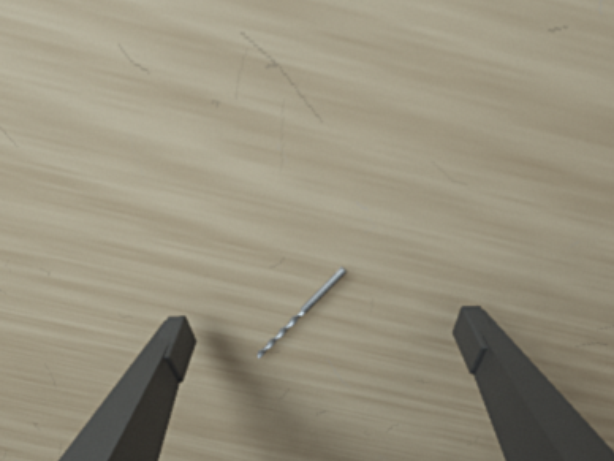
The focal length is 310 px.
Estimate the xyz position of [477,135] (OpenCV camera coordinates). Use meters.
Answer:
(0.057, -0.032, 0.105)

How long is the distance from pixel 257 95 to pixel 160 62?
33 millimetres

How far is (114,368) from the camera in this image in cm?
15.3

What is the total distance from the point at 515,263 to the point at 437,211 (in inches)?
1.51

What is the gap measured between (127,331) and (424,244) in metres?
0.137

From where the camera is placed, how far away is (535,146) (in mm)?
105

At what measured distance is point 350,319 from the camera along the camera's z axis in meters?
0.134

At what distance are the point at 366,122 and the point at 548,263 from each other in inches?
3.49

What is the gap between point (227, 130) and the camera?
0.110m

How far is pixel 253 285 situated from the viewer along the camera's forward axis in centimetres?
13.1

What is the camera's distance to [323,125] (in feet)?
0.353

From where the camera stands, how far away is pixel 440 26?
0.313 feet

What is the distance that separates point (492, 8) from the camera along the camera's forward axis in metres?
0.093

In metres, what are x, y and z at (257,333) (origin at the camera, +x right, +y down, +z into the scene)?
(-0.022, 0.046, 0.139)

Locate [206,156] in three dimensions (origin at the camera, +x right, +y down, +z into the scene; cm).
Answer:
(-3.6, -2.7, 11.4)

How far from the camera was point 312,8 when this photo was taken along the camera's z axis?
9.6cm

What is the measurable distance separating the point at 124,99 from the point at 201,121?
27 millimetres
